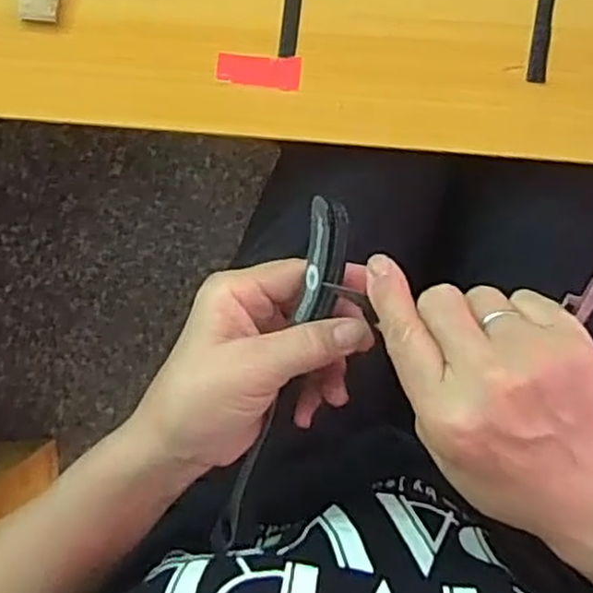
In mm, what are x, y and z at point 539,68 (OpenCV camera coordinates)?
(133, -125, 376)

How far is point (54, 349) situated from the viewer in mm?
1029

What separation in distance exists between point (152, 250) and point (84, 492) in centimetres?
66.2

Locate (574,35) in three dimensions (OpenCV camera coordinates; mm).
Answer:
(163, -153, 400)

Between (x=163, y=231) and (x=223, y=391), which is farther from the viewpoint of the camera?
(x=163, y=231)

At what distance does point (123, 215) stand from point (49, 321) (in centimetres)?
19.0

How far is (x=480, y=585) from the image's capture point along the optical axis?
0.336 m

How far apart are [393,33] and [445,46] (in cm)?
3.3

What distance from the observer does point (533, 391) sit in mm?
284

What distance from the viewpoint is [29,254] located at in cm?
101.2

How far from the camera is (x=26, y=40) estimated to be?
40.1 centimetres

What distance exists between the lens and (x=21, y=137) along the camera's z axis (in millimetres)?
998

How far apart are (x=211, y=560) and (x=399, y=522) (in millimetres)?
100

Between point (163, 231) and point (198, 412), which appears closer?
point (198, 412)

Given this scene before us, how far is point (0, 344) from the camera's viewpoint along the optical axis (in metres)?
1.035

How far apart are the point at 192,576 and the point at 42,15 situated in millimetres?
315

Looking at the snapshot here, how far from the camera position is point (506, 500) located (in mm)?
306

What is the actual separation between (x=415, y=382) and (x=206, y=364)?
0.323 feet

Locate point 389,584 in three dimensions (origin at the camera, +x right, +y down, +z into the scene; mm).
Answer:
(41, 127, 335)

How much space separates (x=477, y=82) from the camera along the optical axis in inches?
16.52

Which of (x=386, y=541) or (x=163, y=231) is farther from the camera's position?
(x=163, y=231)
